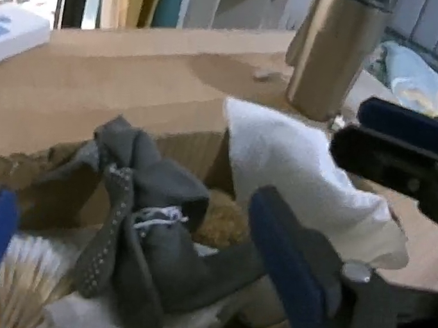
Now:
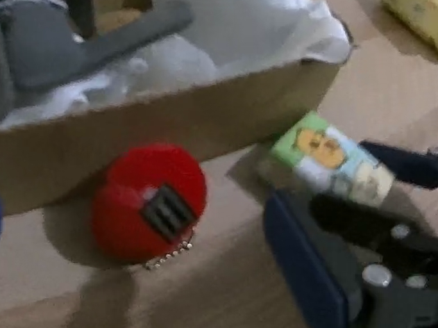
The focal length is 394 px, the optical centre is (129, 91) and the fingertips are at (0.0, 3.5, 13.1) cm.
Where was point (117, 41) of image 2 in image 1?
[243, 269]
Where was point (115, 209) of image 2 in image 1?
out of view
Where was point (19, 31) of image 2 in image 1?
[161, 259]
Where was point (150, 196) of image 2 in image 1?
out of view
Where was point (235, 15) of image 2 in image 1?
[308, 206]
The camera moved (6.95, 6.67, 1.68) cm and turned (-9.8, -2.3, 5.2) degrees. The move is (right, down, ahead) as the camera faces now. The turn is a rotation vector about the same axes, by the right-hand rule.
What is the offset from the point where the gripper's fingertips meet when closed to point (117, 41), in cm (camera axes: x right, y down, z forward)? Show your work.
Same point in image 1: (243, 269)
Lens distortion: too large to triangulate
Depth by eye ≈ 15.3 cm
Right of the camera = (x - centre x) × depth / focal length = (117 - 129) × 15.3 / 394 = -0.5 cm
Down from the camera = (y - centre y) × depth / focal length = (41 - 91) × 15.3 / 394 = -1.9 cm
From the fingertips = (right, down, depth) - fingertips = (-0.5, -1.9, 15.3) - (0.0, 3.5, 13.1) = (-0.5, -5.4, 2.2) cm
Between the fingers? no
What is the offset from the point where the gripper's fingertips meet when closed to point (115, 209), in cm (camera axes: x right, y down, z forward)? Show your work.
Same point in image 1: out of view, so can't triangulate
Depth by eye ≈ 13.9 cm
Right of the camera = (x - centre x) × depth / focal length = (115 - 129) × 13.9 / 394 = -0.5 cm
Down from the camera = (y - centre y) × depth / focal length = (209 - 91) × 13.9 / 394 = 4.2 cm
From the fingertips = (right, down, depth) - fingertips = (-0.5, 4.2, 13.9) - (0.0, 3.5, 13.1) = (-0.5, 0.7, 0.8) cm
Between the fingers? maybe
